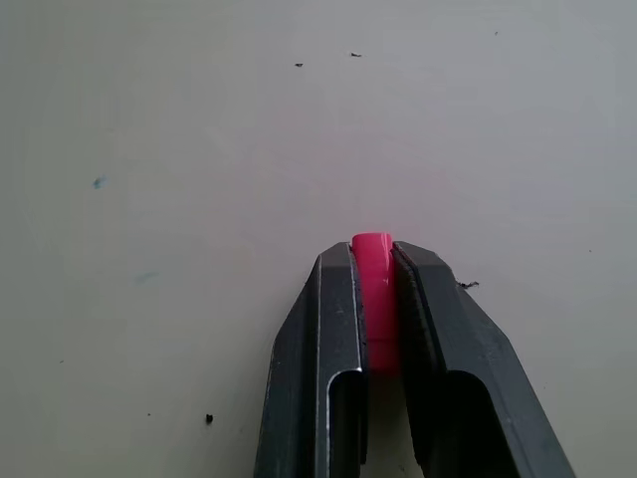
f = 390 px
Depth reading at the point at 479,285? roughly 0.10 meters
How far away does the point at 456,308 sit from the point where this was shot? roughly 0.07 meters
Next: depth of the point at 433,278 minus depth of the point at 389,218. roughly -0.04 meters
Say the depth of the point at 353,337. roughly 0.06 meters
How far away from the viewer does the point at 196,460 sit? roughly 0.09 meters
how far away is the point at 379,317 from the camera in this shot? roughly 0.08 meters
